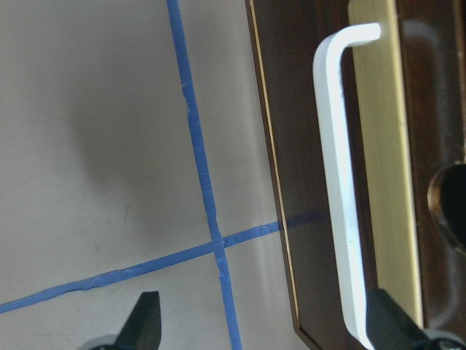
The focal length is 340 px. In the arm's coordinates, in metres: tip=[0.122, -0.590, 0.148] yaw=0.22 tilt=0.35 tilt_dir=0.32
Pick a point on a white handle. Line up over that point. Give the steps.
White handle: at (328, 58)
Going straight down, the gripper lands at: (192, 228)
Gap right in the picture ≈ 0.031 m
Gap up in the picture ≈ 0.111 m
Picture right, in the arm's axes = (cos(yaw), sin(yaw)) = (cos(0.22), sin(0.22)) = (0.976, 0.218)
Picture up, in the arm's axes = (-sin(yaw), cos(yaw)) = (-0.218, 0.976)
Move = gap right × picture right + gap up × picture up = 0.031 × (0.976, 0.218) + 0.111 × (-0.218, 0.976) = (0.006, 0.115) m
Target = tip + move = (0.122, -0.590) + (0.006, 0.115) = (0.128, -0.475) m
Length of the move = √(0.006² + 0.115²) = 0.115 m
Already lined up (within 0.02 m)? 0.115 ≥ 0.02, so no
